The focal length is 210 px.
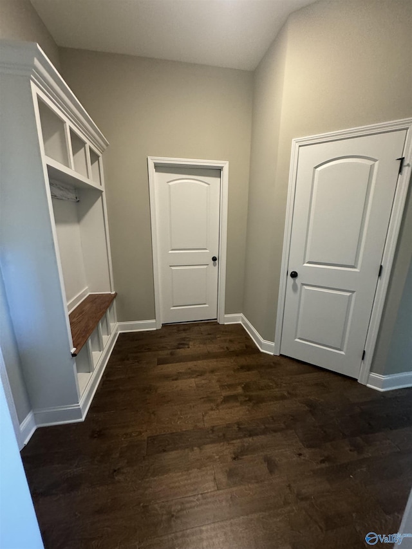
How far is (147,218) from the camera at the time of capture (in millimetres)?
2451

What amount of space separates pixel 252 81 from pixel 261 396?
3.16 m

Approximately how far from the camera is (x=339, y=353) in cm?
197

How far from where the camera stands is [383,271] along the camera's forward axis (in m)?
1.67

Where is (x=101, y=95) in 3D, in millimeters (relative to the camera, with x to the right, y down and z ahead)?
(-1037, -1774, 2125)

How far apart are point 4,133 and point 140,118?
1.48 metres

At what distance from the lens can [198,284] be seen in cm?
284

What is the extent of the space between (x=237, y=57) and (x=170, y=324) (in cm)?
303

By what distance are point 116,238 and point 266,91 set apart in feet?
7.02

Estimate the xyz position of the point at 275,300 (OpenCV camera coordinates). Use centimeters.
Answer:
(70, 27, 218)

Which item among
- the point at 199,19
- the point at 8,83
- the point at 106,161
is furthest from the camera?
the point at 106,161

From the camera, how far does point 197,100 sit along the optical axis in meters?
2.27

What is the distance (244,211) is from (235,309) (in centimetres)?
130

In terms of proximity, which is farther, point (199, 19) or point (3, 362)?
point (199, 19)

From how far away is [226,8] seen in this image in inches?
65.1

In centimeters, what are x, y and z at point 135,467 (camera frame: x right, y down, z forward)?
(-41, 111, 123)

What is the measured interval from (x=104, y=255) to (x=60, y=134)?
3.90ft

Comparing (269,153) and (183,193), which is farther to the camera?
(183,193)

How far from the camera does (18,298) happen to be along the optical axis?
127 centimetres

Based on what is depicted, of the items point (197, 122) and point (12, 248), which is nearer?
point (12, 248)

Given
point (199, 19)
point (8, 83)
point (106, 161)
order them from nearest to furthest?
point (8, 83) → point (199, 19) → point (106, 161)

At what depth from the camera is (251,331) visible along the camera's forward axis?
2.63 meters

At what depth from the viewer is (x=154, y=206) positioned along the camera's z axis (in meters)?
2.43
